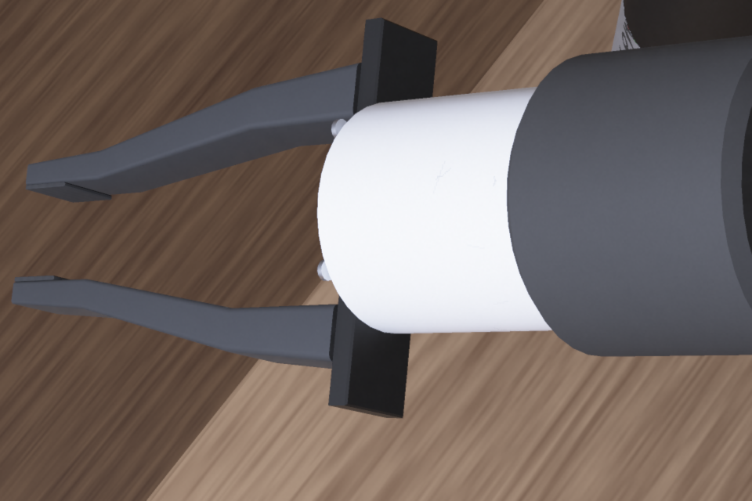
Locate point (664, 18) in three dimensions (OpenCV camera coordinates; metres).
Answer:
(0.093, -0.075, 0.756)

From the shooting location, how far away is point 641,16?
767 mm

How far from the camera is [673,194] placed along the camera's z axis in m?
0.48

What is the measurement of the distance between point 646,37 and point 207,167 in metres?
0.21

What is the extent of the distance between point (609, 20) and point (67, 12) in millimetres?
784

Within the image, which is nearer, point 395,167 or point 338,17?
point 395,167

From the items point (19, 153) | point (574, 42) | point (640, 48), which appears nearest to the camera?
point (640, 48)

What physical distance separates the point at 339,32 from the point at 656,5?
88.4cm

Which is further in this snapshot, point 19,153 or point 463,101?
point 19,153

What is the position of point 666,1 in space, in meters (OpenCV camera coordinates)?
(0.093, -0.080, 0.752)

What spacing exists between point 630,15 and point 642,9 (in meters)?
0.02

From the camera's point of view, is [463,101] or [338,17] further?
[338,17]

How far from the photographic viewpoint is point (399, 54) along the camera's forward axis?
574mm

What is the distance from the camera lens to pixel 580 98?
502mm

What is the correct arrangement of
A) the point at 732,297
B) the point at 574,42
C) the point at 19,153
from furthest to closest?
the point at 19,153, the point at 574,42, the point at 732,297

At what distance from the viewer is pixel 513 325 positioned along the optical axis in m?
0.54

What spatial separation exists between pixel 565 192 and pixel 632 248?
0.065ft

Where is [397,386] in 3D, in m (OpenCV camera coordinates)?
(0.005, 0.033, 0.569)

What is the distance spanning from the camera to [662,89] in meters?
0.49

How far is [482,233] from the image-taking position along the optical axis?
1.700 feet

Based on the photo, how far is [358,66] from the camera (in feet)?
1.87

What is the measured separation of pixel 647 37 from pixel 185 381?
804mm

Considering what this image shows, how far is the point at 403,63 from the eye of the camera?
57.5 centimetres
